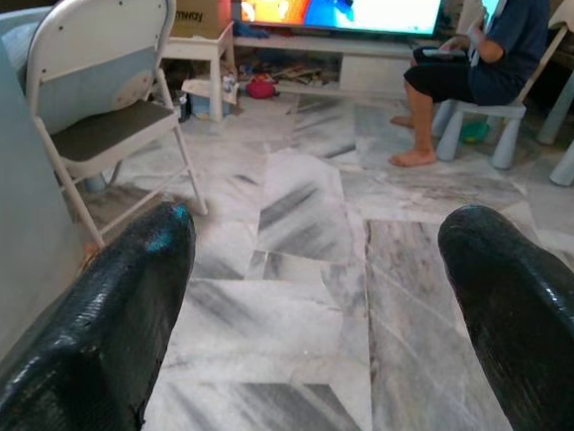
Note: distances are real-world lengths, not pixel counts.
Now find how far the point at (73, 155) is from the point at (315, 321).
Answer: 724mm
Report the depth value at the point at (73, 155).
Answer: 933mm
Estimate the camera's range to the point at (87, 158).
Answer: 931mm
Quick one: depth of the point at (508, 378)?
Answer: 77mm
